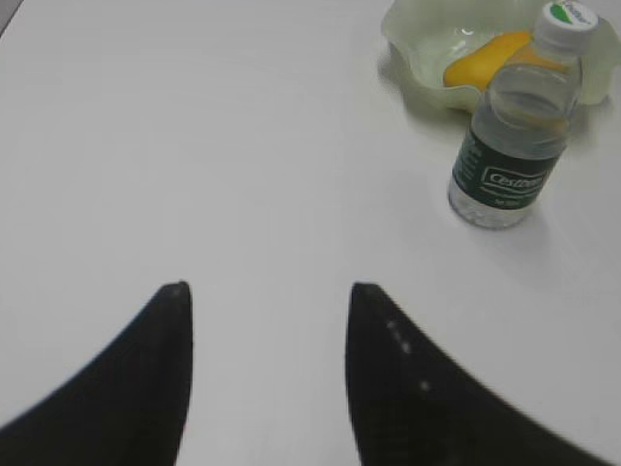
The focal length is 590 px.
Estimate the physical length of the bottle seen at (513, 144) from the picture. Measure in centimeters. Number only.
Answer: 17.1
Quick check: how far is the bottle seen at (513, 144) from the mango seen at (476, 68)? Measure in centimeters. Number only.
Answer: 14.7
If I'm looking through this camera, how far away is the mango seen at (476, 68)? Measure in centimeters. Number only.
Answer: 51.3
